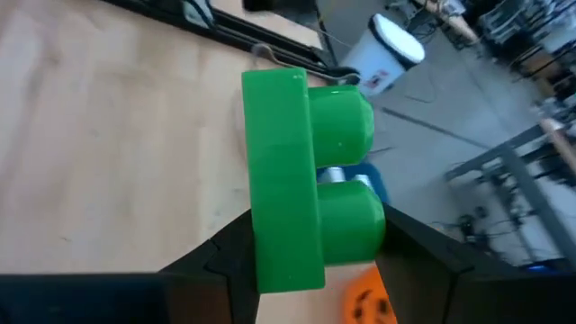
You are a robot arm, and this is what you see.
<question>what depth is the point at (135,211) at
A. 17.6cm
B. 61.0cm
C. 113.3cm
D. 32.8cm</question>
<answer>D</answer>
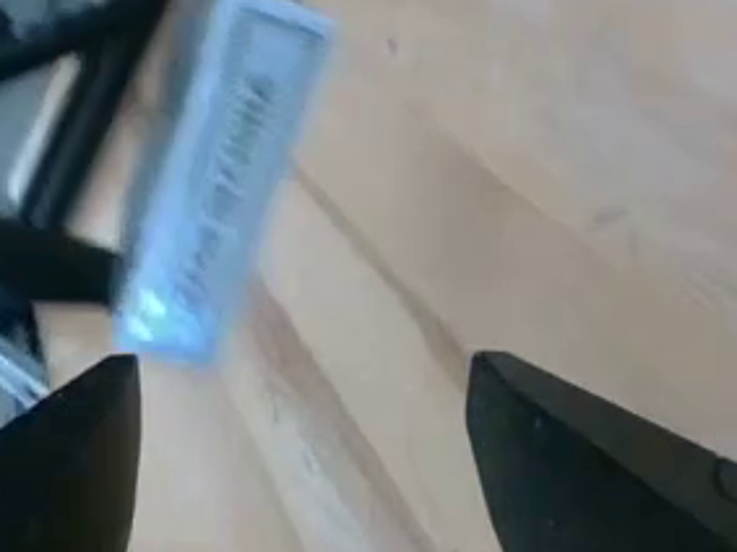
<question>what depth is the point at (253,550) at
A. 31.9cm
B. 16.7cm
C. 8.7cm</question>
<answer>A</answer>
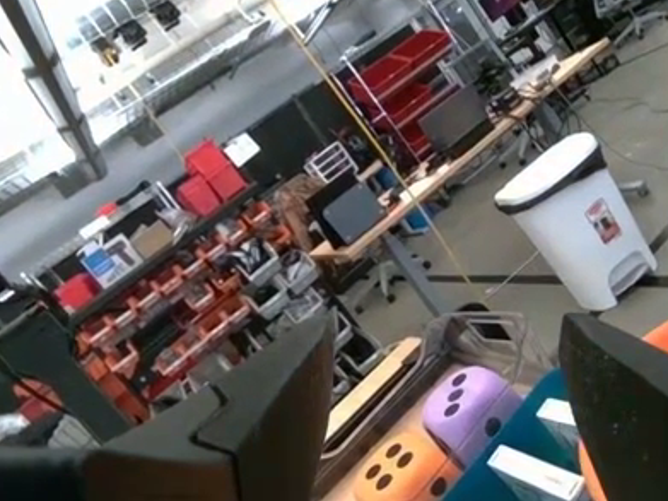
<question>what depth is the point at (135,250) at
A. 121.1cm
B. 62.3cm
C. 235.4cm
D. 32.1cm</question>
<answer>C</answer>
